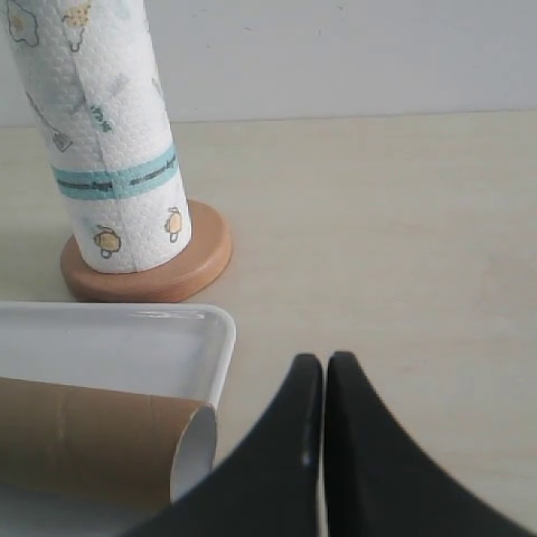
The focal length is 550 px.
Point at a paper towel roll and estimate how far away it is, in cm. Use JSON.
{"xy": [83, 55], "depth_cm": 29.9}
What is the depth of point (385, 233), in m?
0.46
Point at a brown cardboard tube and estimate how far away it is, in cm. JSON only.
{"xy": [133, 450], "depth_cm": 24.1}
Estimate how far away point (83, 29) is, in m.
0.29
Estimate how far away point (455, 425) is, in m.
0.30
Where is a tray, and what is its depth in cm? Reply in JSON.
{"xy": [158, 349], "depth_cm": 35.8}
